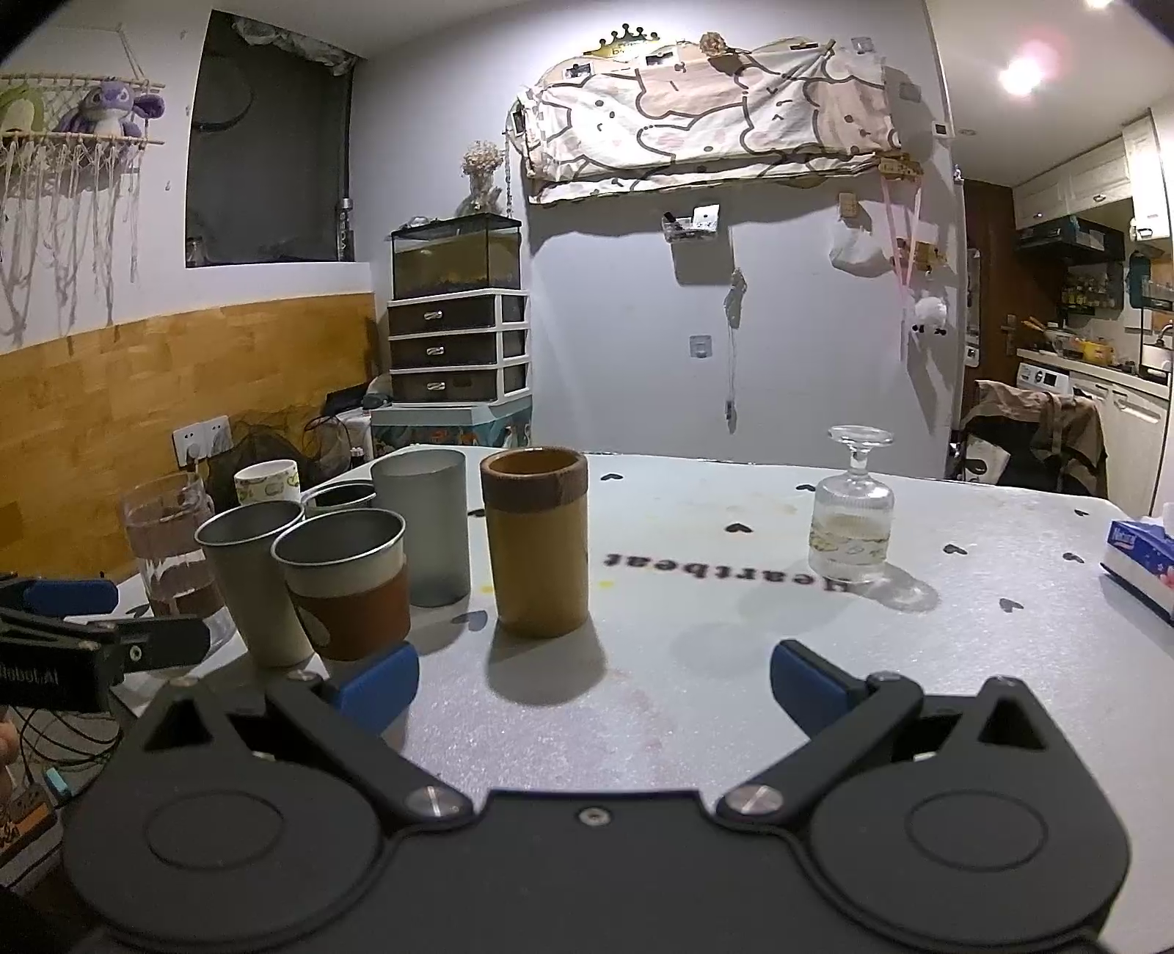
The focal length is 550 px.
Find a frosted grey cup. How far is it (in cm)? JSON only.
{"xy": [425, 525], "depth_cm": 40.1}
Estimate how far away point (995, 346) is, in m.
2.585
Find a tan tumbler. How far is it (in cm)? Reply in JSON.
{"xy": [539, 539], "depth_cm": 35.5}
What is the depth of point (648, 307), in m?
1.330
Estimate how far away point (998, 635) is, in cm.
33.4
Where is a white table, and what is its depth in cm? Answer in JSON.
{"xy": [698, 624], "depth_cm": 39.3}
